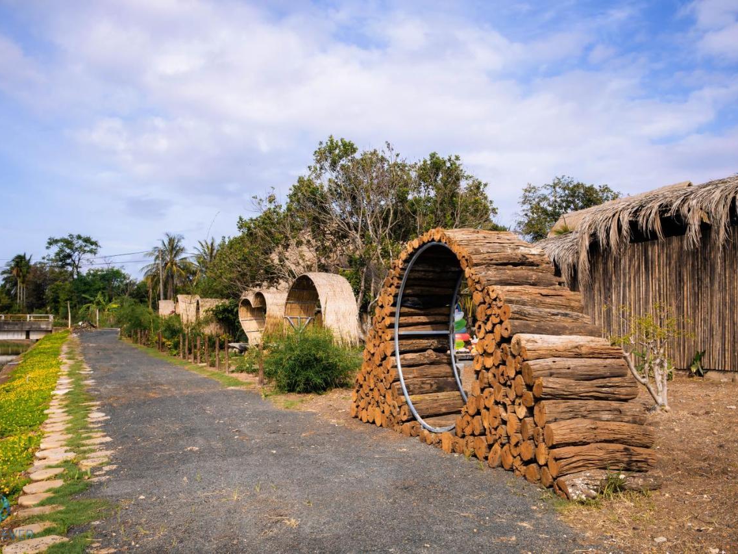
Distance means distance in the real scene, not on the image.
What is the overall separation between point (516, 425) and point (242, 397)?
607 cm

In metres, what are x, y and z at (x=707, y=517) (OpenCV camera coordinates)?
(2.24, 1.59, 3.66)

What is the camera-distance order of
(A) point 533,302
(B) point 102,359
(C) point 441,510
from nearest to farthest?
1. (C) point 441,510
2. (A) point 533,302
3. (B) point 102,359

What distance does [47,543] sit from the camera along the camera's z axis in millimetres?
3454

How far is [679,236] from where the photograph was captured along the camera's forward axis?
8943mm

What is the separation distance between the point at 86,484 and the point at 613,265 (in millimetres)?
8962

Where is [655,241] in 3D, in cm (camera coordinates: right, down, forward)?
(481, -60, 930)

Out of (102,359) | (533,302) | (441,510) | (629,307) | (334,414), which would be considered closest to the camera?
(441,510)

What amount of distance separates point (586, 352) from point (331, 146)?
595 inches

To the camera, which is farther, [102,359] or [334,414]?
[102,359]

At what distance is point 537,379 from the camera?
454cm

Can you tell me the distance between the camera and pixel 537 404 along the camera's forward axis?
4537 mm

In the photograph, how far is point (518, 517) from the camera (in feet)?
12.7

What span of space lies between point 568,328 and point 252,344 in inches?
524

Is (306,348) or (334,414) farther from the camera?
(306,348)

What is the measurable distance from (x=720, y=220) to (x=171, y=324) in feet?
63.4

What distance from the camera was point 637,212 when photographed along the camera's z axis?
920 centimetres

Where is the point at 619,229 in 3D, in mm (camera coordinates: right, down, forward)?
(4340, -820, 9590)

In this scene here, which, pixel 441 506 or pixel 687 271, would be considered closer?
pixel 441 506

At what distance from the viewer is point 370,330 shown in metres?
7.49

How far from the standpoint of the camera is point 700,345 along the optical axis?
28.2 feet

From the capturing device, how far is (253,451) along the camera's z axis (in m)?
5.84

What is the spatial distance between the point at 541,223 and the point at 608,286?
13.3 metres
